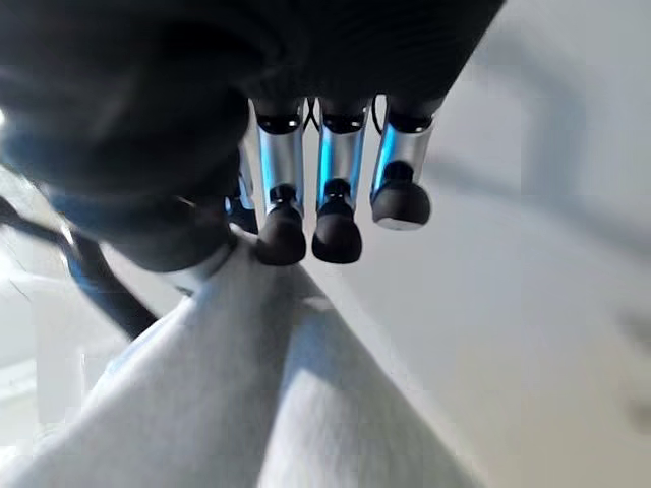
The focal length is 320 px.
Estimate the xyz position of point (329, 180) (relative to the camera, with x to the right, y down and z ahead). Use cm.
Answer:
(0.7, -3.1, 12.6)

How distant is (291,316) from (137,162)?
68 mm

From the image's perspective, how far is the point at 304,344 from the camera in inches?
4.10

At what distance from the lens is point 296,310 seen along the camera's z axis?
11.4 centimetres

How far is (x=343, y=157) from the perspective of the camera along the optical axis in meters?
0.120

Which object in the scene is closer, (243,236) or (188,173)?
(188,173)

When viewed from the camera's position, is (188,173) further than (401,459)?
No

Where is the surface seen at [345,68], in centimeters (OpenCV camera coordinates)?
(0.7, -3.8, 6.5)

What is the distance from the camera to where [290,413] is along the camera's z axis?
0.294 ft

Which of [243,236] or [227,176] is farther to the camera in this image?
[243,236]

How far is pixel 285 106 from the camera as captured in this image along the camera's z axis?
98mm

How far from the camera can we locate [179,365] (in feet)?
0.307

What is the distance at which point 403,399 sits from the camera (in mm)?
119

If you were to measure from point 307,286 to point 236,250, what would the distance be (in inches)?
1.17

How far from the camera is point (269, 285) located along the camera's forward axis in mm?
114

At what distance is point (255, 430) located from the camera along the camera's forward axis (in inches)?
3.55

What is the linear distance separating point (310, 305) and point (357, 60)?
7.7cm

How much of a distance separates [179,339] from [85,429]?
0.031m

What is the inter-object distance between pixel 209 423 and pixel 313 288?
5.7cm

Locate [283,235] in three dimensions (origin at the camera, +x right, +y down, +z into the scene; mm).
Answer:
(-9, -9, 112)

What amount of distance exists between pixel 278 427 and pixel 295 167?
87 mm
